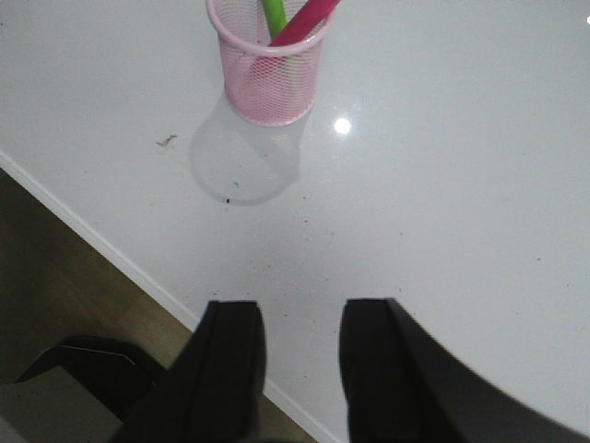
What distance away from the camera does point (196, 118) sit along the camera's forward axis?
0.392 metres

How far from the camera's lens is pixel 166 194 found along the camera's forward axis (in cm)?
36.6

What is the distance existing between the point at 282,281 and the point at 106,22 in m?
0.291

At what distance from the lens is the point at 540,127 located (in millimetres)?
403

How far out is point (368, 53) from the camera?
424 mm

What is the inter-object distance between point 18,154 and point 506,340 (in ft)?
1.341

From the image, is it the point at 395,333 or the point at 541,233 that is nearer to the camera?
the point at 395,333

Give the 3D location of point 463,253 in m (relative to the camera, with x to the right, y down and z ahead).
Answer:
(0.131, 0.033, 0.359)

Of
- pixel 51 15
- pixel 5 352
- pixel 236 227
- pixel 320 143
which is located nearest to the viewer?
pixel 236 227

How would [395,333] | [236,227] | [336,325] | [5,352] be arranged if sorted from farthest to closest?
[5,352], [236,227], [336,325], [395,333]

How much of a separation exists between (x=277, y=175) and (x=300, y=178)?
1.9cm

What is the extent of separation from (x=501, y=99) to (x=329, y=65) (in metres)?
0.159

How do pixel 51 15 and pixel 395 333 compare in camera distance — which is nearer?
pixel 395 333

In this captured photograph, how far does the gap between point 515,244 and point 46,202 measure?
1.227ft

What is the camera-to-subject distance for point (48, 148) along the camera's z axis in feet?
1.230

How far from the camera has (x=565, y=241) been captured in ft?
1.201

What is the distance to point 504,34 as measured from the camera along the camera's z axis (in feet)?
1.435

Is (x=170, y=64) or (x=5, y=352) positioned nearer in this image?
(x=170, y=64)

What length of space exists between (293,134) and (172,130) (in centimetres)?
10.3

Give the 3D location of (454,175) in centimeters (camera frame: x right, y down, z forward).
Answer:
(13.2, -3.0, 38.3)

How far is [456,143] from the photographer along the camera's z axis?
39.5 centimetres

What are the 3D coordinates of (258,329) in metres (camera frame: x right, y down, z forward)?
(-0.009, 0.027, 0.104)

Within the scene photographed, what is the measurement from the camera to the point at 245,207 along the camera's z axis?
365 millimetres
